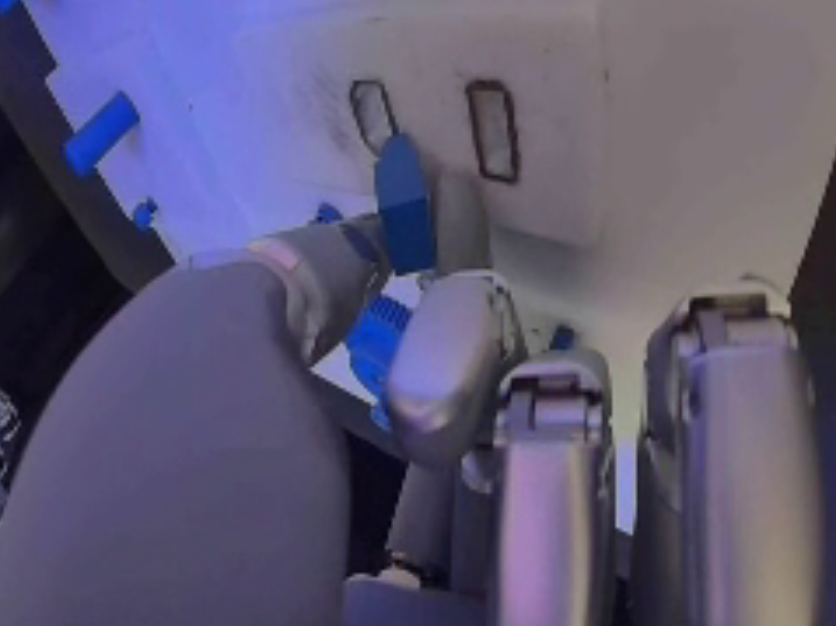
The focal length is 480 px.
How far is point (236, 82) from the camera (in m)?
0.170
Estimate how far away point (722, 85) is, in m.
0.076
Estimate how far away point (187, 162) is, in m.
0.220
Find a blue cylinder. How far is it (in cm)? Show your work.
Location: (117, 117)
Edge pixels: (71, 166), (131, 106)
Apparent size = sqrt((131 - 71)^2 + (166 - 106)^2) = 85 px
True size: about 3.6 cm
Distance = focal length * true size / apparent size = 480 * 3.6 / 85 = 20.3 cm
